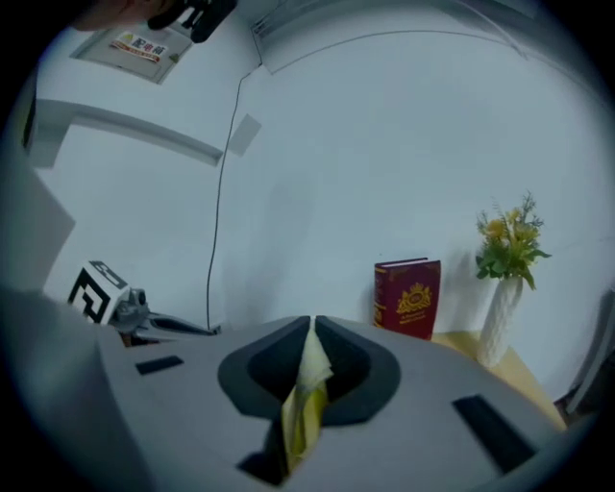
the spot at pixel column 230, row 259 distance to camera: 0.62 metres
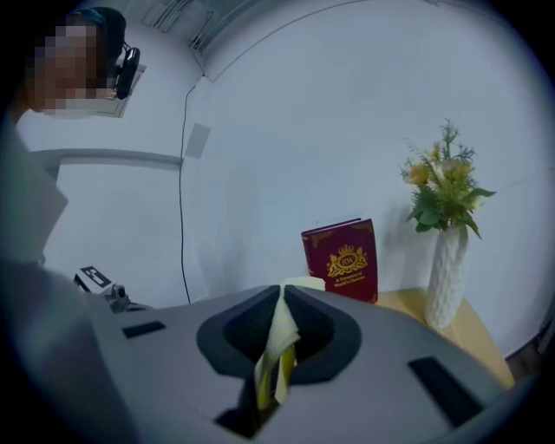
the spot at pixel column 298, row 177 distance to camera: 0.39 metres
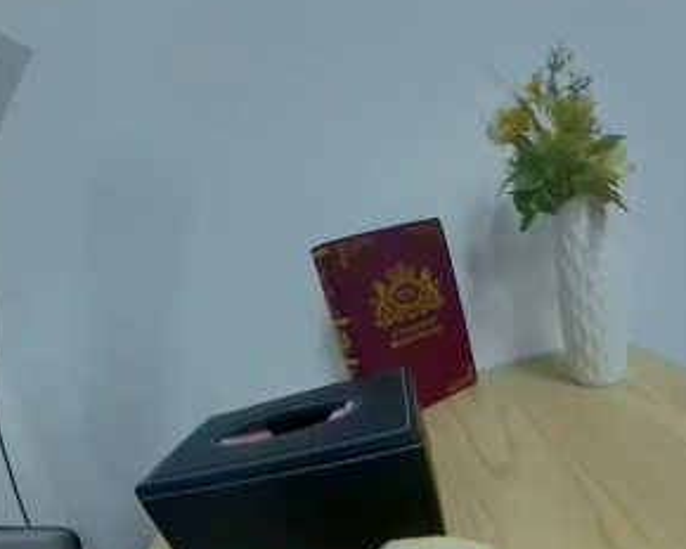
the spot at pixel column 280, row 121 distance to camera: 0.53 metres
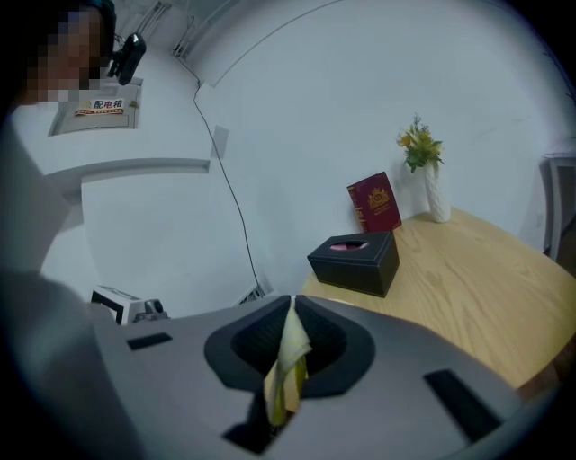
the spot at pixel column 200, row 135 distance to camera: 0.65 metres
